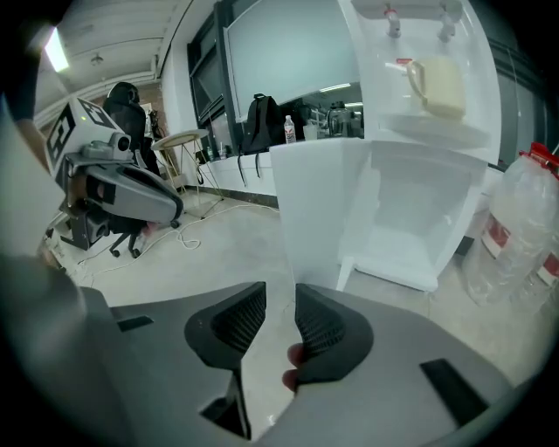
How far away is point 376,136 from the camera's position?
0.668 ft

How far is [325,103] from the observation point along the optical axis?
74.7 centimetres

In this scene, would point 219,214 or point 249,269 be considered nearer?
point 249,269

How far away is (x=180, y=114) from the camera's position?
146.6 cm

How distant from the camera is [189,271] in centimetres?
51.6

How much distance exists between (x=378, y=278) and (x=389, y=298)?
73 millimetres

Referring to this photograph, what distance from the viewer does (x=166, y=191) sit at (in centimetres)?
10.3

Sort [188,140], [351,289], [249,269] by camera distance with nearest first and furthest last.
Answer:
[351,289], [249,269], [188,140]

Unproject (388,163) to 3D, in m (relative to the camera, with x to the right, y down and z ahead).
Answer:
(0.223, -0.112, 0.217)

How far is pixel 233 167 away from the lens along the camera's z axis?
107.6 centimetres

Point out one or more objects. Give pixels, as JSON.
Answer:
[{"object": "white water dispenser", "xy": [428, 106]}, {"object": "door", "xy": [314, 202]}]

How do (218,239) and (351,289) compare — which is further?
(218,239)

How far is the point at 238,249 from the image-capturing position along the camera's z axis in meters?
0.616

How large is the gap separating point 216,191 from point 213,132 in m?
1.118

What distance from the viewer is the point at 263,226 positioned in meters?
0.764

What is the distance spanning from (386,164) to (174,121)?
285.6 cm

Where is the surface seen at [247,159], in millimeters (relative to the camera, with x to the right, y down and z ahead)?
(-240, -436, 919)

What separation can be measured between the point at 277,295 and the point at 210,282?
0.273 metres
